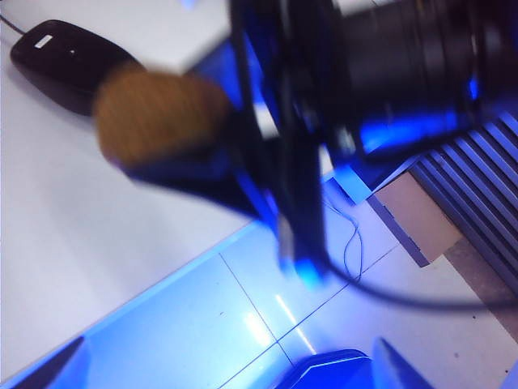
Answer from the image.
- Depth reading at the mouse at (65, 60) in cm?
= 27.3
- What planar nudge makes the fingers point straight at the mouse at (65, 60) in cm?
= left: 14.0 / up: 3.4
- Tell me which way, left or right, the TCP should go for the white label at (44, 40).
= left
- Estimate the camera's range to the white label at (44, 40). In cm, please.
= 28.1
